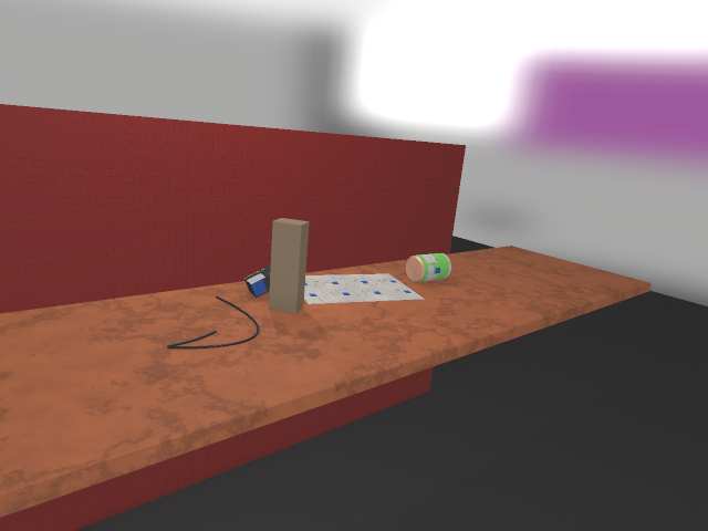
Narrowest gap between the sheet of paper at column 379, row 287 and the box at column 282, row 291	25 millimeters
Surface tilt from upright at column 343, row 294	90 deg
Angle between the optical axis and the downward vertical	75 deg
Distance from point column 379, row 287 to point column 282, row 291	322 millimeters
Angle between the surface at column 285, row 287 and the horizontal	90 deg
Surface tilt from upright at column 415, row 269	0 deg
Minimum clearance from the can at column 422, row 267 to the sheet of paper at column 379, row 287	30 millimeters
